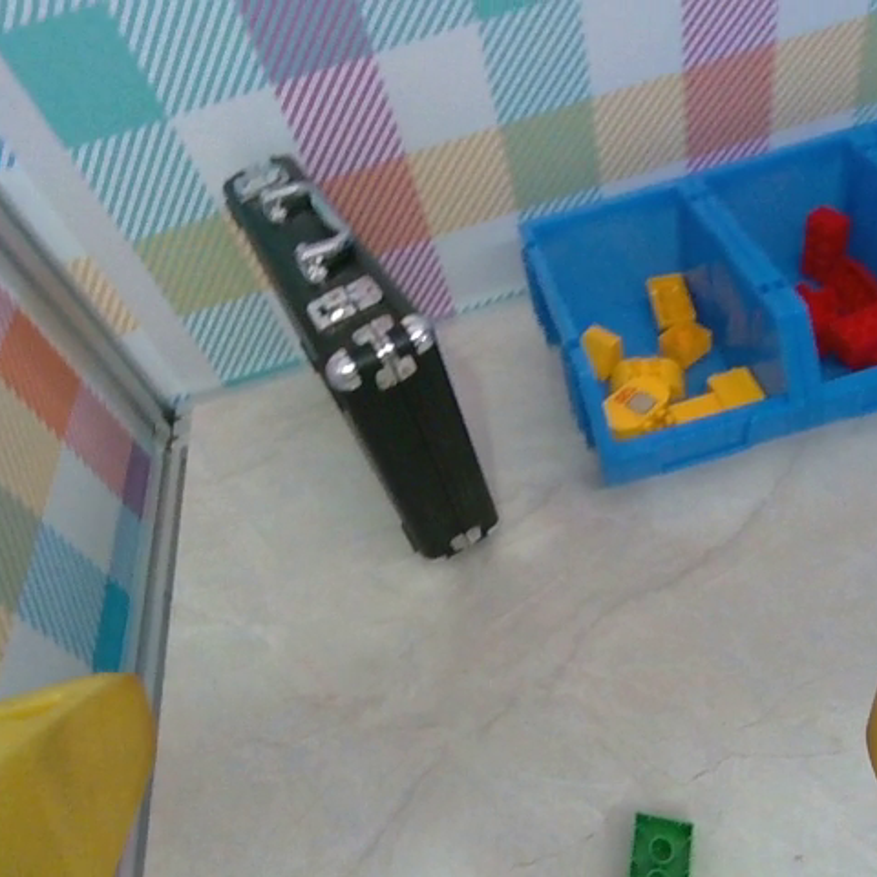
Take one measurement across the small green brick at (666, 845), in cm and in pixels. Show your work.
Real span: about 3.0 cm
Endpoints: (634, 845), (691, 845)
Apparent span = 691 - 634 = 57 px
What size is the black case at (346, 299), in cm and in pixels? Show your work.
Real span: about 32.6 cm
Endpoints: (270, 162), (479, 539)
Apparent span = sqrt((479 - 270)^2 + (539 - 162)^2) = 431 px
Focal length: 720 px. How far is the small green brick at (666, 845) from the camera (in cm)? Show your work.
Distance from the camera = focal length * real span / apparent span = 720 * 3.0 / 57 = 37.9 cm
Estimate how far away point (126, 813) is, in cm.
8.8
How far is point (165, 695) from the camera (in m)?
0.52
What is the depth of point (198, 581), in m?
0.58
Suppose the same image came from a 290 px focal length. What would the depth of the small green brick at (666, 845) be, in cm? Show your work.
Distance from the camera = focal length * real span / apparent span = 290 * 3.0 / 57 = 15.3 cm
